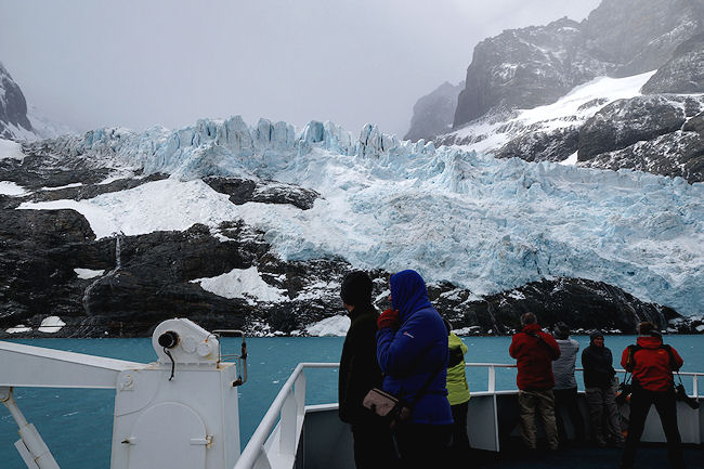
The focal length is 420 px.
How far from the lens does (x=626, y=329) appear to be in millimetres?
33688

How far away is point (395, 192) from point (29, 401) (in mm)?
33956

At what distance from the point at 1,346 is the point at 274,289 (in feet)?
114

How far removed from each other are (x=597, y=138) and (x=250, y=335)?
73.0 meters

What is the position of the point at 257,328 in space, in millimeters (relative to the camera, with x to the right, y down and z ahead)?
(-7743, 7699, 34562)

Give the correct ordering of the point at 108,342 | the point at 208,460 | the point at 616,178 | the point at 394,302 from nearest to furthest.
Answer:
the point at 394,302 < the point at 208,460 < the point at 108,342 < the point at 616,178

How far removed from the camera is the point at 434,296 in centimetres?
3412

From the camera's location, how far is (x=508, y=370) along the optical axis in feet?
58.4

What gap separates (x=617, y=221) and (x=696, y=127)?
45.1 meters

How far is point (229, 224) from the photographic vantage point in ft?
138

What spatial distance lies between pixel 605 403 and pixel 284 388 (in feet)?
14.5

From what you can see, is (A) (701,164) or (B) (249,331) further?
(A) (701,164)

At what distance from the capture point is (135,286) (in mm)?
35500

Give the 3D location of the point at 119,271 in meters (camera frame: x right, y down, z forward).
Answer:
(-20.01, 3.17, 36.44)

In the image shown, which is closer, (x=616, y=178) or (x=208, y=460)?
(x=208, y=460)

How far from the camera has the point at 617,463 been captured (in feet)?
14.3

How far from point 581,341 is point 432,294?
1085 centimetres

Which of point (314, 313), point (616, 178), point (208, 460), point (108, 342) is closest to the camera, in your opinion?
point (208, 460)

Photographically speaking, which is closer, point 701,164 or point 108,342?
point 108,342

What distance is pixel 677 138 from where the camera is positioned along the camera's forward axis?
2611 inches

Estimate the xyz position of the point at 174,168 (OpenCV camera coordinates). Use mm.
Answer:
(-19348, -7218, 46219)

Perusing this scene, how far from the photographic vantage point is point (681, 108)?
7225 cm

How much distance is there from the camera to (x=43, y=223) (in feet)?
131
